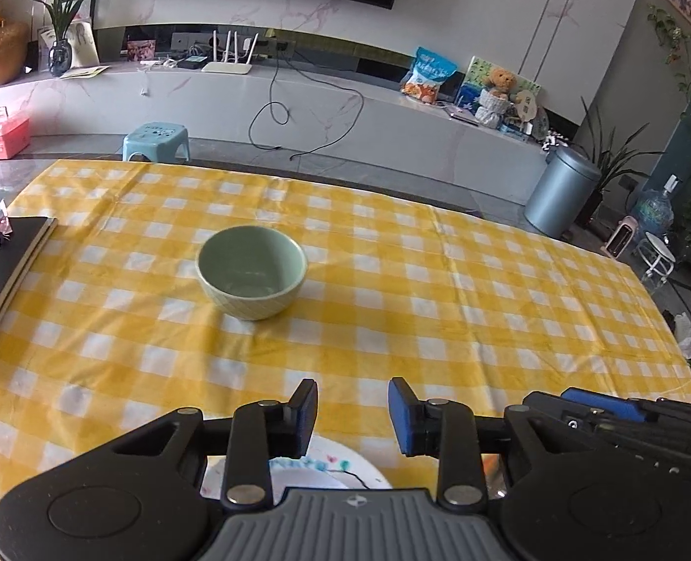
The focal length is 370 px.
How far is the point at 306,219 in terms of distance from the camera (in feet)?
1.518

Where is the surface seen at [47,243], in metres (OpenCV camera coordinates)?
(-0.351, -0.048, 0.329)

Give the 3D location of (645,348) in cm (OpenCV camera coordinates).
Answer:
(49.0, 10.5, 45.1)

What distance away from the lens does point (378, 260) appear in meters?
0.436

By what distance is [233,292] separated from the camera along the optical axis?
1.114 ft

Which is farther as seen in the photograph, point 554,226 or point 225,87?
point 554,226

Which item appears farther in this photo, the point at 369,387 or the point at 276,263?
the point at 276,263

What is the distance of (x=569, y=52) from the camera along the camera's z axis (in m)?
1.333

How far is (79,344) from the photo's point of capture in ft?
0.859

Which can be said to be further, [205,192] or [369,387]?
[205,192]

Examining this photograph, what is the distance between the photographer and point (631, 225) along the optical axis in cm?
150.1

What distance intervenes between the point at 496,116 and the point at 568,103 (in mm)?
509

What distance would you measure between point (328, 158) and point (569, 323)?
1270mm

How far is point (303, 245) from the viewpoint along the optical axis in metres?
0.425

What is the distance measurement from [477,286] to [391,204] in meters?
0.181

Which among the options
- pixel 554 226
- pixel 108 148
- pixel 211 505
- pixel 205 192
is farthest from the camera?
pixel 554 226

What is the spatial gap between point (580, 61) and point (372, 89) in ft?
3.685

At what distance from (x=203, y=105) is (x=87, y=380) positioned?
4.556 ft

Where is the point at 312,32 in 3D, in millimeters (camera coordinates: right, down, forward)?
(-150, -1095, 1364)

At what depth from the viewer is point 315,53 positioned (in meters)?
1.442

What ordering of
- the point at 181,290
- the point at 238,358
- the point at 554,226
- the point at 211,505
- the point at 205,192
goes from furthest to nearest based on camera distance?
the point at 554,226 → the point at 205,192 → the point at 181,290 → the point at 238,358 → the point at 211,505

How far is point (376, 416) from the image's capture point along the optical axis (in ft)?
0.947

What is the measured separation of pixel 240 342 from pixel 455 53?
166.6 cm
